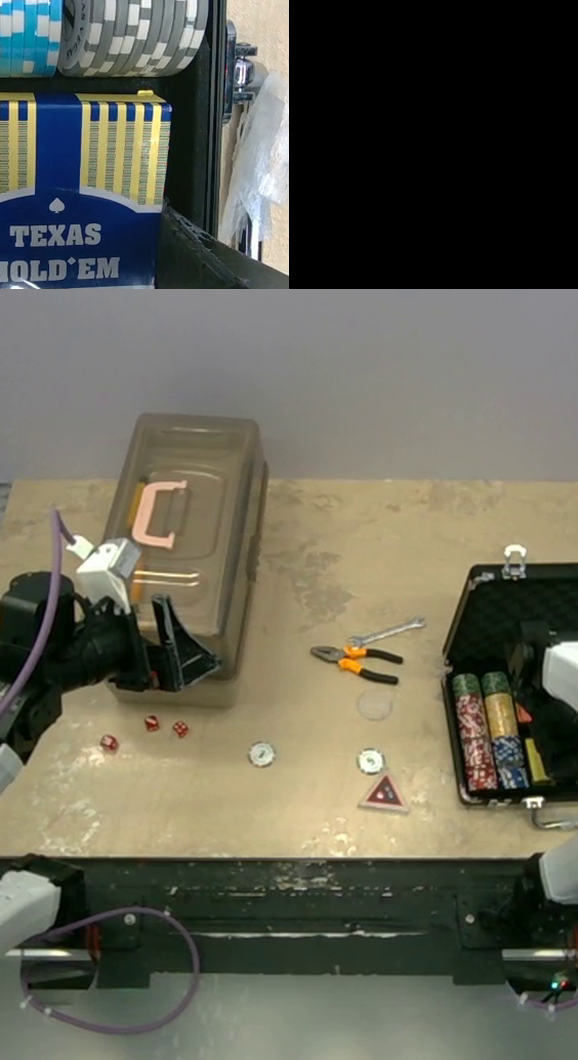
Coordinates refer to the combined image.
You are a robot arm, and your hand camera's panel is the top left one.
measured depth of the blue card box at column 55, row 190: 0.13 metres
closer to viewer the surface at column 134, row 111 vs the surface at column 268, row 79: The surface at column 134, row 111
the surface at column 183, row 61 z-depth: 0.14 metres
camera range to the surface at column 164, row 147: 0.13 metres
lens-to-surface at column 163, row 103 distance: 0.13 metres
